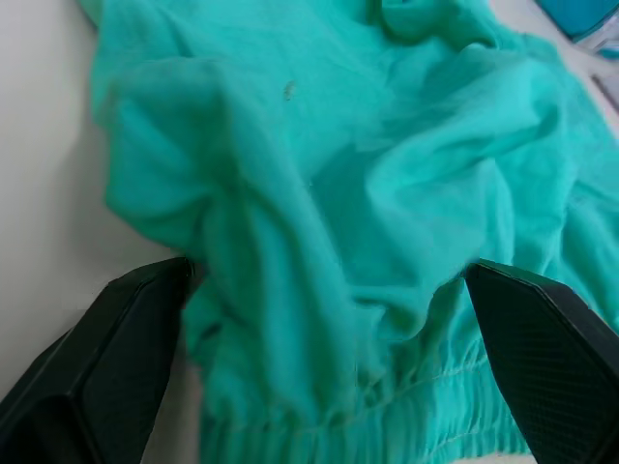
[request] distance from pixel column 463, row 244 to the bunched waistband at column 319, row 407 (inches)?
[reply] 2.1 inches
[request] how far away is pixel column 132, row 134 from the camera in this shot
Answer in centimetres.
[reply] 8.0 centimetres
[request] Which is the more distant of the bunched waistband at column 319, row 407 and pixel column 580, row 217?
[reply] pixel column 580, row 217
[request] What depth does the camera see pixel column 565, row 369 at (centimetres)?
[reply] 6.5 centimetres
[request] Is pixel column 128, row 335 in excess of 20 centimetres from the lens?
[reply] no
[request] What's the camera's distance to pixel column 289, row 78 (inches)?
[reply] 4.9 inches
